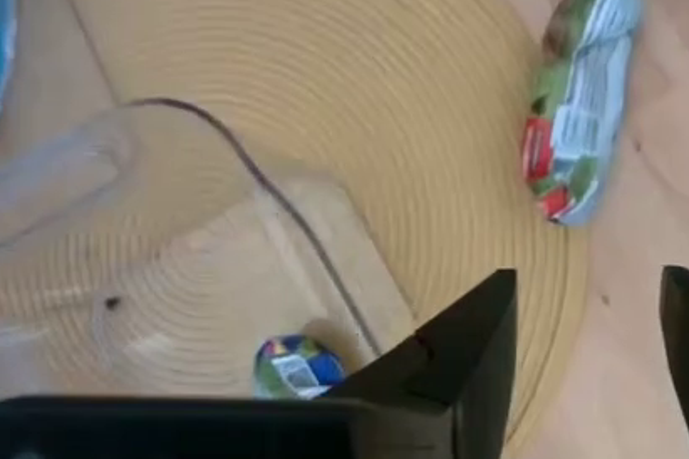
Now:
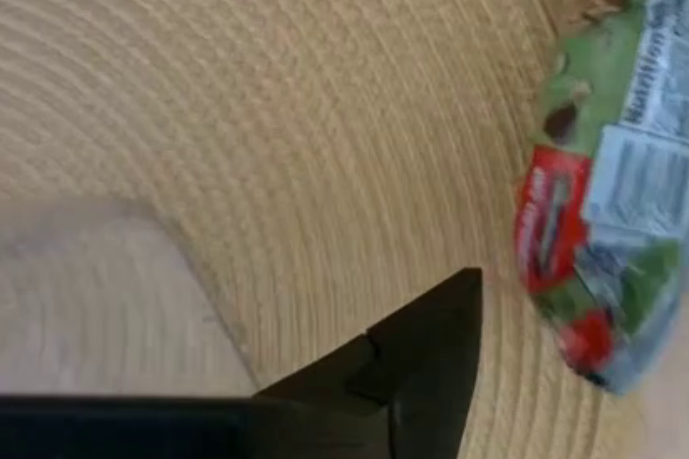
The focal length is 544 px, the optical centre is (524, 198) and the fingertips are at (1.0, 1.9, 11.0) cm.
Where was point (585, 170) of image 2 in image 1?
[550, 124]
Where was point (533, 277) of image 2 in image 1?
[530, 175]
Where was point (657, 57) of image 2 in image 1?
[577, 77]
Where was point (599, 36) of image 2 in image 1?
[552, 69]
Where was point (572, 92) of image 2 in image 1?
[542, 92]
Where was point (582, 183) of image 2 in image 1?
[549, 130]
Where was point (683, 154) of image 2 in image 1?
[593, 117]
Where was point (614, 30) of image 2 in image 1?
[558, 67]
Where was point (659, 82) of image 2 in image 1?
[579, 87]
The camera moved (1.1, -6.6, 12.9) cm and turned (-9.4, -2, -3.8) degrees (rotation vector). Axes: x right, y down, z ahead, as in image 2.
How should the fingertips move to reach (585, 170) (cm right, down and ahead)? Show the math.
Match in image 1: (550, 124)
Lens distortion: small
Corrected for the turn = (550, 124) rotated by (9.4, 2, 3.8) degrees = (578, 33)
Disparity in y = 33 - 170 = -137 px
Pixels from centre = 33 - 198 = -165 px
Depth = (focal length * move down - pixels from centre * move ahead) / disparity = (544 * (-6.6) - (-165) * 12.9) / (-137) = (-3590.4 - (-2128.5)) / (-137) = -1461.9 / (-137) = 10.7 cm
Right of the camera = (x - centre x) * depth / focal length = (585 - 524) * 10.7 / 544 = 1.2 cm
Down from the camera = (y - centre y) * depth / focal length = (170 - 198) * 10.7 / 544 = -0.6 cm
Offset = (right, down, depth) - fingertips = (1.2, -0.6, 10.7) - (1.0, 1.9, 11.0) = (0.2, -2.5, -0.3) cm
Would the fingertips close on that exact spot? no
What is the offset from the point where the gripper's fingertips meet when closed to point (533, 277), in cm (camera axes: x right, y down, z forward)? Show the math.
Match in image 1: (530, 175)
Lens distortion: small
Corrected for the turn = (530, 175) rotated by (9.4, 2, 3.8) degrees = (554, 85)
Disparity in y = 85 - 277 = -192 px
Pixels from centre = 85 - 198 = -113 px
Depth = (focal length * move down - pixels from centre * move ahead) / disparity = (544 * (-6.6) - (-113) * 12.9) / (-192) = (-3590.4 - (-1457.7)) / (-192) = -2132.7 / (-192) = 11.1 cm
Right of the camera = (x - centre x) * depth / focal length = (533 - 524) * 11.1 / 544 = 0.2 cm
Down from the camera = (y - centre y) * depth / focal length = (277 - 198) * 11.1 / 544 = 1.6 cm
Offset = (right, down, depth) - fingertips = (0.2, 1.6, 11.1) - (1.0, 1.9, 11.0) = (-0.8, -0.3, 0.1) cm
Would the fingertips close on that exact spot? yes
